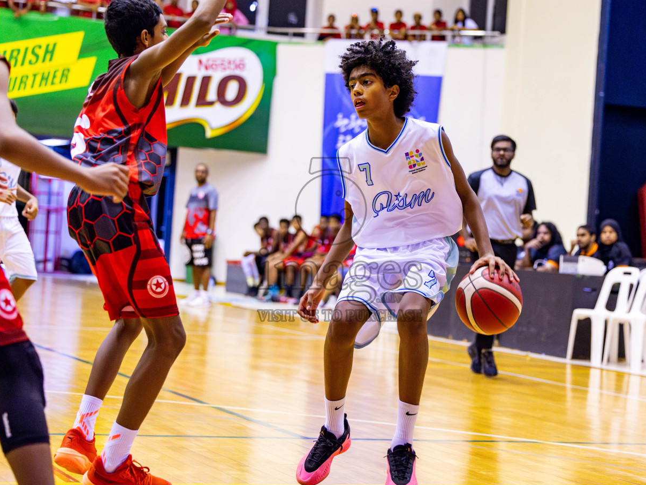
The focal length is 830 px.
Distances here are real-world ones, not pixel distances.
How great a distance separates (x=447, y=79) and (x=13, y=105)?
14293mm

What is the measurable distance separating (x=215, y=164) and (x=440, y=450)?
46.1ft

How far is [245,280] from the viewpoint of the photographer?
48.7ft

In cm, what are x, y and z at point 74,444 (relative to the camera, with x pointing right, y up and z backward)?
(-90, -73, -303)

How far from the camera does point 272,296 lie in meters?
13.4

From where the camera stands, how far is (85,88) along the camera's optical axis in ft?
51.1

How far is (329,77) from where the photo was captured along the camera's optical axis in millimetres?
16146

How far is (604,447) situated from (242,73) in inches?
515

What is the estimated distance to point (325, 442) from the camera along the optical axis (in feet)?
10.6

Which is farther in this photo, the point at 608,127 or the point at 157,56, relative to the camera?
the point at 608,127

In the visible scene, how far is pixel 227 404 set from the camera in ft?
15.5

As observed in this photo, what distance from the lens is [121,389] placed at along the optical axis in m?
4.92

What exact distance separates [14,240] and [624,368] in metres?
5.61

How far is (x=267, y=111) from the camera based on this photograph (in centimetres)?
1660

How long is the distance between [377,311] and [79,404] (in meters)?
1.88

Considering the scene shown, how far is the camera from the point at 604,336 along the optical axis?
8602 millimetres

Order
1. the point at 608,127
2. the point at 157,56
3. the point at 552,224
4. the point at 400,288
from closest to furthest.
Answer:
the point at 157,56
the point at 400,288
the point at 552,224
the point at 608,127

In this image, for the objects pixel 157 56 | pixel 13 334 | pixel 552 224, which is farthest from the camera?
pixel 552 224

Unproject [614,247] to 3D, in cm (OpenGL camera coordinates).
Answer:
(352, -6, -995)

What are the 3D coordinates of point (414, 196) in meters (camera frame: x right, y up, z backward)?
(0.38, 0.19, -3.40)

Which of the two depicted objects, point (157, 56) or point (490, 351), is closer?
point (157, 56)

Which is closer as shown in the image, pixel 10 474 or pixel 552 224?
pixel 10 474

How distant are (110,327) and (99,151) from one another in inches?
232
